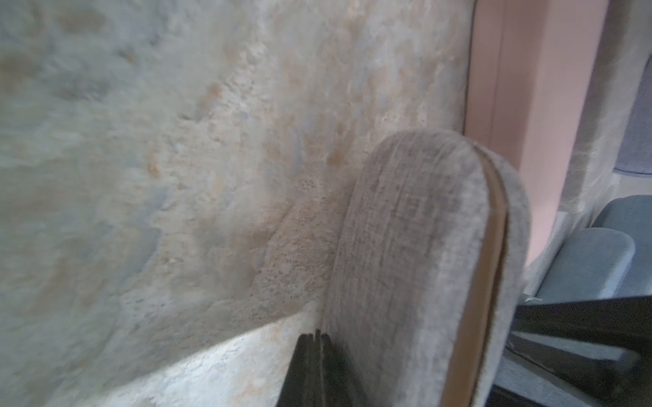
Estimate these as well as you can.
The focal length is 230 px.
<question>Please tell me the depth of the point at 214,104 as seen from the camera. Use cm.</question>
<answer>6.9</answer>
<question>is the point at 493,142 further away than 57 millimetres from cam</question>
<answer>Yes.</answer>
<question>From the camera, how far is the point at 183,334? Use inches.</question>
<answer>3.2</answer>
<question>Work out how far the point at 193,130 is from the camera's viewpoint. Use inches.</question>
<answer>2.7</answer>
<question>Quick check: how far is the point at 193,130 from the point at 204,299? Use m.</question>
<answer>0.055</answer>
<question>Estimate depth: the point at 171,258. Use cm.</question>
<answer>7.4</answer>
